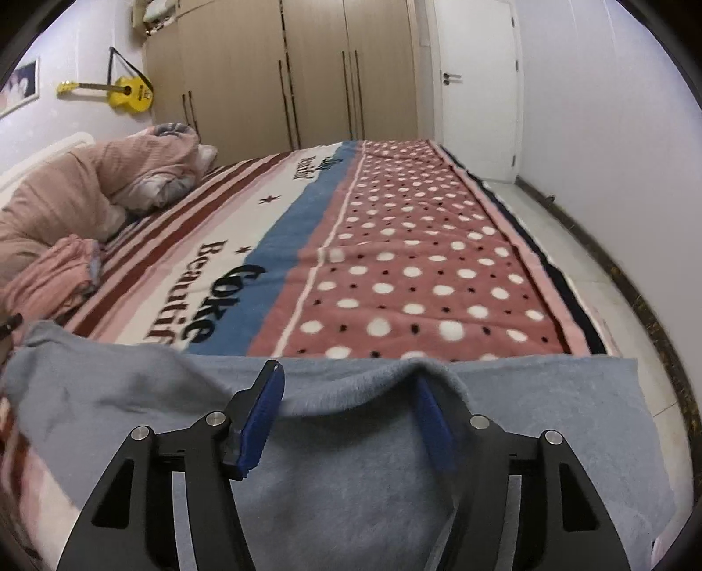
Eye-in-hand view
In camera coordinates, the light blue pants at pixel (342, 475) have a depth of 12.3cm.
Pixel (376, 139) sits 163.9cm from the camera.
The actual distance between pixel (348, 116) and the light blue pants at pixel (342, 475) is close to 194.9cm.
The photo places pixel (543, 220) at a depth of 156.0cm.
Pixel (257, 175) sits 76.5cm from the camera.
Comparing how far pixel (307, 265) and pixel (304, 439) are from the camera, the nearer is pixel (304, 439).
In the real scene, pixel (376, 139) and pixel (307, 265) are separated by 171.7cm, point to point.
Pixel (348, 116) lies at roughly 154.1cm from the camera.
